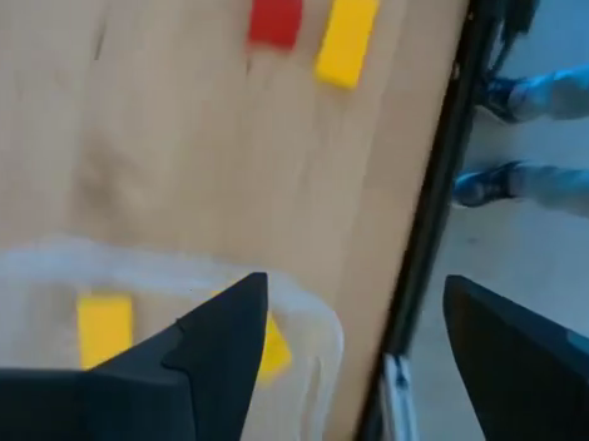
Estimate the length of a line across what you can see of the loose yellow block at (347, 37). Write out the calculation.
True size ≈ 3.4 cm
Edges: (326, 31), (369, 43)
Apparent size = sqrt((369 - 326)^2 + (43 - 31)^2) = 45 px
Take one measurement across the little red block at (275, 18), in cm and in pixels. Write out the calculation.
True size ≈ 3.5 cm
Edges: (251, 15), (300, 21)
Apparent size = sqrt((300 - 251)^2 + (21 - 15)^2) = 49 px
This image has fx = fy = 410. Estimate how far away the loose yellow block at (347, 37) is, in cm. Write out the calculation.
Depth = focal length * true size / apparent size = 410 * 3.4 / 45 = 31.0 cm
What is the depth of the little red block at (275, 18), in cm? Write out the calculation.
Depth = focal length * true size / apparent size = 410 * 3.5 / 49 = 29.3 cm
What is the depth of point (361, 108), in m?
0.311
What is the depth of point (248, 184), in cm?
29.2
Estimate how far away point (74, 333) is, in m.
0.266
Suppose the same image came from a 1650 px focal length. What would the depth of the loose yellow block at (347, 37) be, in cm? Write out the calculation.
Depth = focal length * true size / apparent size = 1650 * 3.4 / 45 = 124.7 cm
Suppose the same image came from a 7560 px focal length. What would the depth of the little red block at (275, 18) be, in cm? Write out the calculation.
Depth = focal length * true size / apparent size = 7560 * 3.5 / 49 = 540.0 cm
